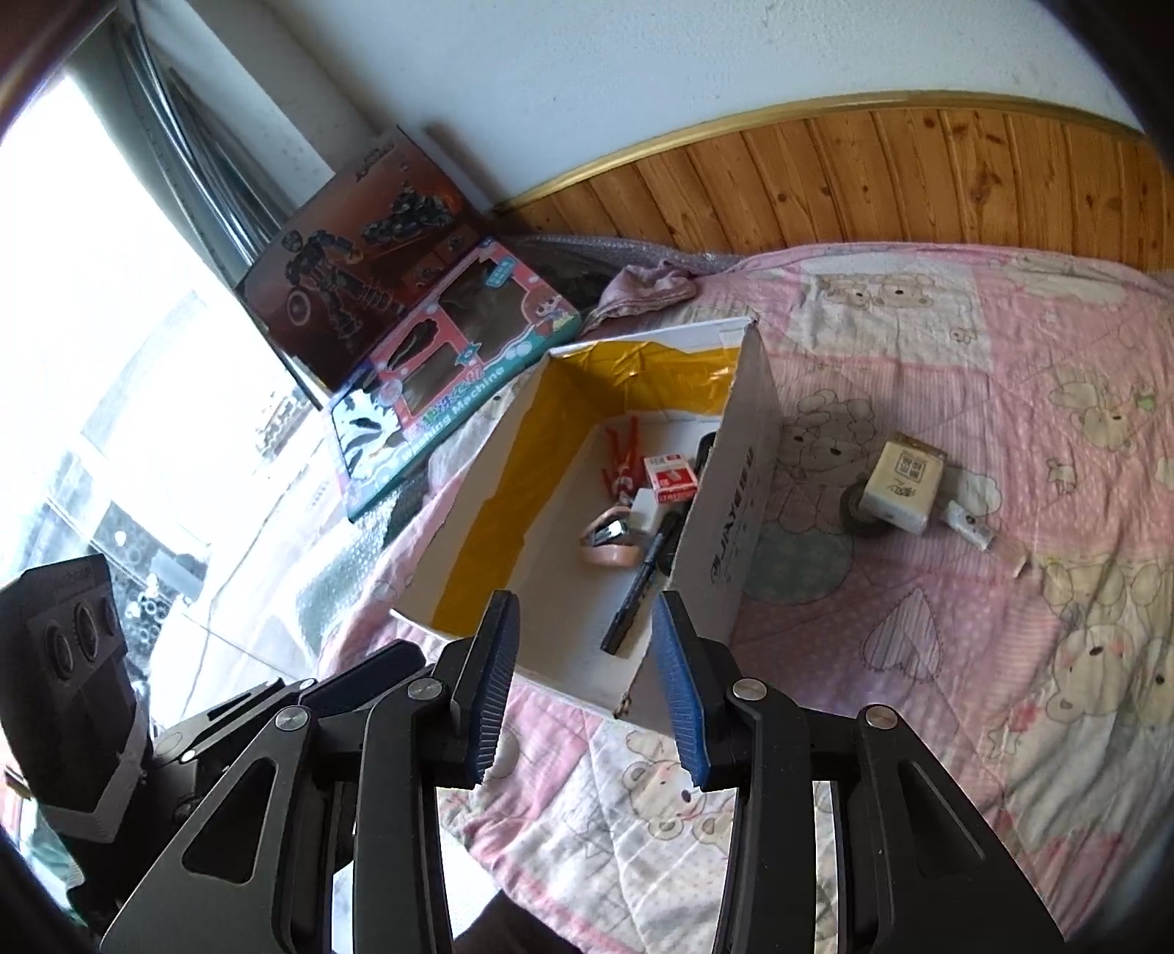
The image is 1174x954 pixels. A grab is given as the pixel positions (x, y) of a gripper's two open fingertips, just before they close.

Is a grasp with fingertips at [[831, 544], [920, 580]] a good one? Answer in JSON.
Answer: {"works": false, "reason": "misses"}

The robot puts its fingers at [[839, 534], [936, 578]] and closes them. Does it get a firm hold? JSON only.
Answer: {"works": false, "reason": "misses"}

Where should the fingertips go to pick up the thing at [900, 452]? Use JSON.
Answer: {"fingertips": [[873, 454], [948, 518]]}

